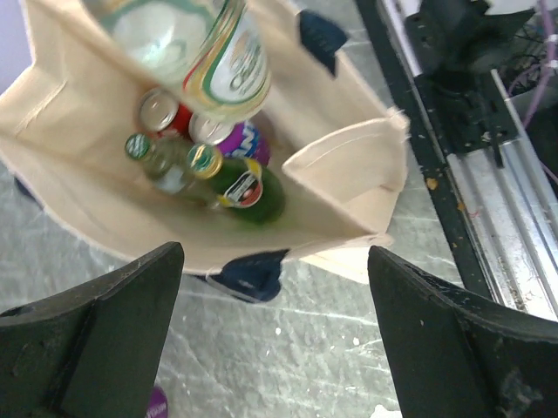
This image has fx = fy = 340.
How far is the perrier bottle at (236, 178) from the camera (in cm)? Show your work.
Physical size: about 5.4 cm
Edges: (221, 203), (250, 159)
Size in the image = sqrt((250 - 221)^2 + (203 - 159)^2) = 53 px
Distance from the camera = focal length * physical size / size in the image = 340 * 5.4 / 53 = 34.6 cm
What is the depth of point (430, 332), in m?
0.088
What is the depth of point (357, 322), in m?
0.403
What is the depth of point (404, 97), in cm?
44.0
